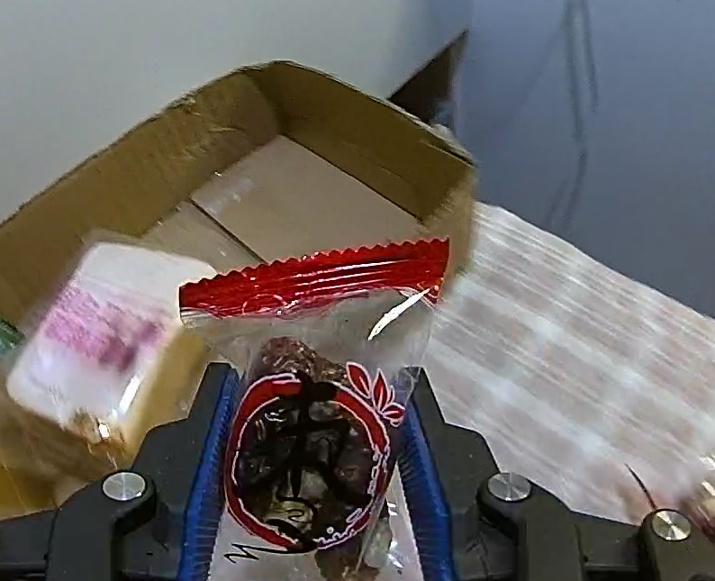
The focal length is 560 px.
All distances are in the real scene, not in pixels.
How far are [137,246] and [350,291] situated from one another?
19.7cm

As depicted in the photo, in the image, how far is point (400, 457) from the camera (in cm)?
10.1

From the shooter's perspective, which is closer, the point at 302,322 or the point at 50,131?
the point at 302,322

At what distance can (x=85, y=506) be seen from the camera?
0.070 metres

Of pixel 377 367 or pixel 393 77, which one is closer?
pixel 377 367

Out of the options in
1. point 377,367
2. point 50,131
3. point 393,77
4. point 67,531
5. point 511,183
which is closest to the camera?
point 67,531

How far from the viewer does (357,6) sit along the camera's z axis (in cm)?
47.8

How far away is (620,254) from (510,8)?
38.6 centimetres

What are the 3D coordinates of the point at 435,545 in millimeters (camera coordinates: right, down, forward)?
(12, 38, 76)

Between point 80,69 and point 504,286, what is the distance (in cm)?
28.1

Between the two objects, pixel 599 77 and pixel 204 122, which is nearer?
pixel 204 122

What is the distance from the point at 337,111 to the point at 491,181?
1.913ft

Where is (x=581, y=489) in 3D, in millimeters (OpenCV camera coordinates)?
(96, 86, 214)

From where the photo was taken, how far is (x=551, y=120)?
0.689 m

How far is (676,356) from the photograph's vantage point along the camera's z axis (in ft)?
0.792

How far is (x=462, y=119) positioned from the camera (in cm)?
79.5

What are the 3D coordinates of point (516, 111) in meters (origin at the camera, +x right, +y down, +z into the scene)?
(0.224, -0.243, 0.719)

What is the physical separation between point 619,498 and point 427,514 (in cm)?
17.2

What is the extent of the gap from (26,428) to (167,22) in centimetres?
27.3

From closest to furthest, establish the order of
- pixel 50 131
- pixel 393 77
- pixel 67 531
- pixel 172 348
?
pixel 67 531 → pixel 172 348 → pixel 50 131 → pixel 393 77

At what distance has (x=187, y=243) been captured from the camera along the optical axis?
312mm

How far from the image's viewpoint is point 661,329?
0.251 meters

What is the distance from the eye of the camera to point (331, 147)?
33.3cm
